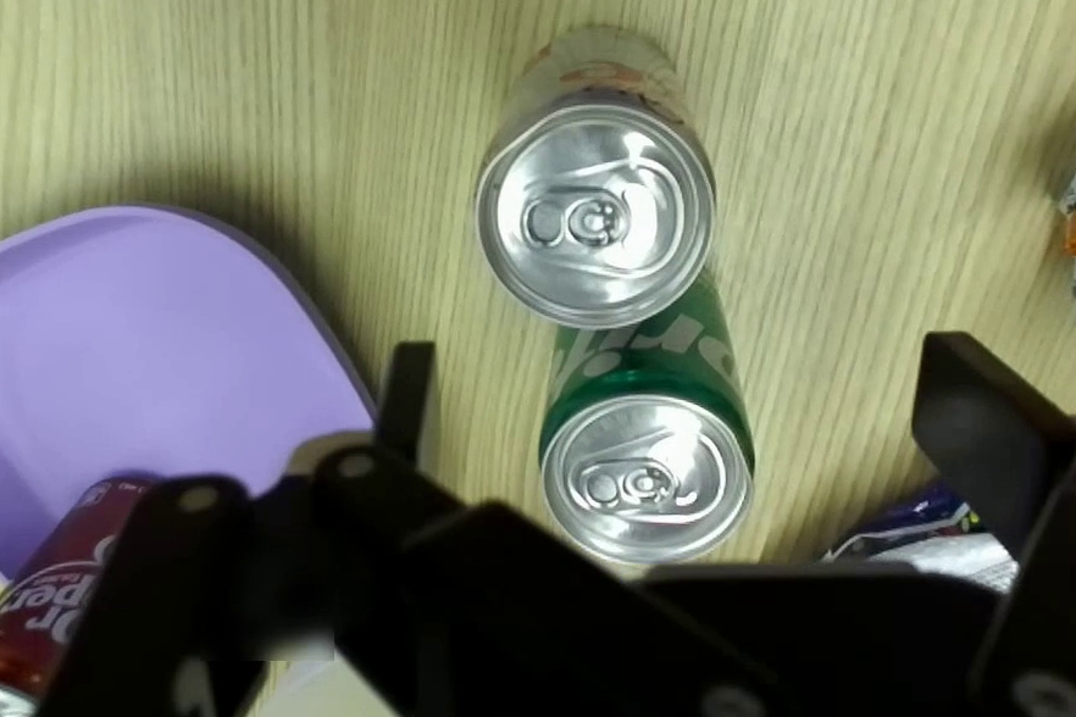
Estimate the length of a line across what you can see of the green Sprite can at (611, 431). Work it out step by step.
Physical span ≈ 5.4 cm
Opposite edges: (540, 446), (743, 405)
Span in the image = sqrt((743 - 540)^2 + (446 - 405)^2) = 207 px
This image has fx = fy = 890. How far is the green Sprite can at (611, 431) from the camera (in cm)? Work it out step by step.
Depth = focal length * physical span / span in the image = 890 * 5.4 / 207 = 23.2 cm
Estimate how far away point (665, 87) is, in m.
0.23
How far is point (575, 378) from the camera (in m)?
0.24
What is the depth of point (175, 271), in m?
0.33
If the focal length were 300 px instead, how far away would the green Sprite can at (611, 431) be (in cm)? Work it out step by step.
Depth = focal length * physical span / span in the image = 300 * 5.4 / 207 = 7.8 cm
